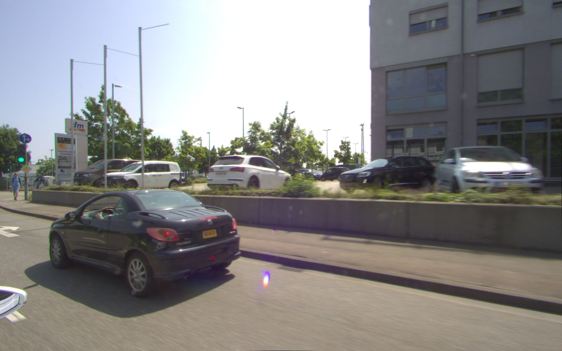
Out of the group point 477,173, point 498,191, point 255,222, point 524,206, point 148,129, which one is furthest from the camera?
point 148,129

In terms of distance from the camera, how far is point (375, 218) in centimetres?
699

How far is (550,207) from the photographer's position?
5.50 metres

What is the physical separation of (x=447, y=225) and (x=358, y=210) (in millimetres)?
1962

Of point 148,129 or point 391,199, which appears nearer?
point 391,199

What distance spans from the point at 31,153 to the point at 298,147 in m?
36.5

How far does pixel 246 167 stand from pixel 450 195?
6.66 metres

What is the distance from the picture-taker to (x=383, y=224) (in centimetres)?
690

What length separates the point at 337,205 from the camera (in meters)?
7.50

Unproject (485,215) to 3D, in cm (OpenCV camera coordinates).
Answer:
(417, 68, 588)

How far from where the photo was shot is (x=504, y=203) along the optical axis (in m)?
6.09

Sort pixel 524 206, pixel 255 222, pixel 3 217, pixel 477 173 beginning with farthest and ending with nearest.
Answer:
pixel 3 217
pixel 255 222
pixel 477 173
pixel 524 206

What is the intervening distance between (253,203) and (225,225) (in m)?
4.87

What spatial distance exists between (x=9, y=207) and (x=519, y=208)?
20207mm

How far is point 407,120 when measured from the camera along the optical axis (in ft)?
53.8

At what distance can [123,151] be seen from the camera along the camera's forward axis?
2922cm

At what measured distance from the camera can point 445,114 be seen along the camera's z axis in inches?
614

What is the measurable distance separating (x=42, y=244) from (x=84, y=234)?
368 centimetres

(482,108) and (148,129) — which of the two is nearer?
(482,108)

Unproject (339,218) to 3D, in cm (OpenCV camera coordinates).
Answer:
(151, 95, 746)

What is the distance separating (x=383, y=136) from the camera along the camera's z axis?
17.0 metres

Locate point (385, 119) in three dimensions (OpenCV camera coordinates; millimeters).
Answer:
(6122, -3461, 16949)

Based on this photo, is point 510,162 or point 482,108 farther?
point 482,108
